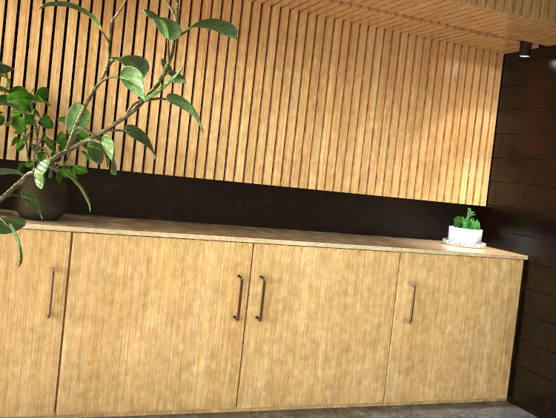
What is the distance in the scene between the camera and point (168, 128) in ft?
16.6

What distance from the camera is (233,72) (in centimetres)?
515

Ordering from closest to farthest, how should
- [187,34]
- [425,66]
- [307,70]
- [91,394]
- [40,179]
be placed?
1. [40,179]
2. [91,394]
3. [187,34]
4. [307,70]
5. [425,66]

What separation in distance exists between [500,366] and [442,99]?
2373mm

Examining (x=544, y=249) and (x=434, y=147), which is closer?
(x=544, y=249)

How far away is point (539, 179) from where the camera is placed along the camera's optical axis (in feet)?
18.1

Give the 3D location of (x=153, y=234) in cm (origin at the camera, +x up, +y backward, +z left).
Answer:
(-17, -443, 84)

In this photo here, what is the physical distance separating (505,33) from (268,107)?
6.55ft

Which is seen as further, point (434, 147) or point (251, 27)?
point (434, 147)

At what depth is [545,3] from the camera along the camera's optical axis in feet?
15.6

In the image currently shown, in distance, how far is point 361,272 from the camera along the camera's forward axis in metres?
5.03

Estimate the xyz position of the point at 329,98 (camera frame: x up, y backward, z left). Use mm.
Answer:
(922, -5457, -430)

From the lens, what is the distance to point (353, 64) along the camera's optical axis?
5.50m

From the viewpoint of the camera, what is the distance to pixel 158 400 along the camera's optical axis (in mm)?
4565

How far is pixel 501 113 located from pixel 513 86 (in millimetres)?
266

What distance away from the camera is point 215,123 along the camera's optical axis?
5137 millimetres

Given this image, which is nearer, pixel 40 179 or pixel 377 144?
pixel 40 179

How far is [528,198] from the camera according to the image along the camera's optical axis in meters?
5.61

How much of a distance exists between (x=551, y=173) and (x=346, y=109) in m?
1.77

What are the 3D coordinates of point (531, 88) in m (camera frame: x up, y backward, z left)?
(1.05, -5.68, -2.21)

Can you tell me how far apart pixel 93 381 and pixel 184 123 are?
1972mm

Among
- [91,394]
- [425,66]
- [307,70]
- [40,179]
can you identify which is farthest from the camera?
[425,66]

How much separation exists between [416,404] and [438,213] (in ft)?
5.87
